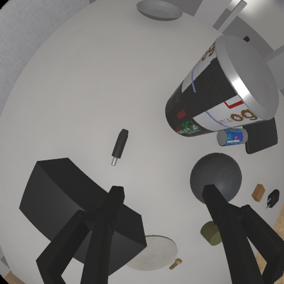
farthest of the box at [71, 193] and the cylinder at [211, 233]: The cylinder.
the can at [223, 90] or the bolt at [176, 263] nearer camera: The can.
distance point [203, 158] to the can at [223, 90]: 9 centimeters.
point [92, 169] depth value: 15 centimeters.
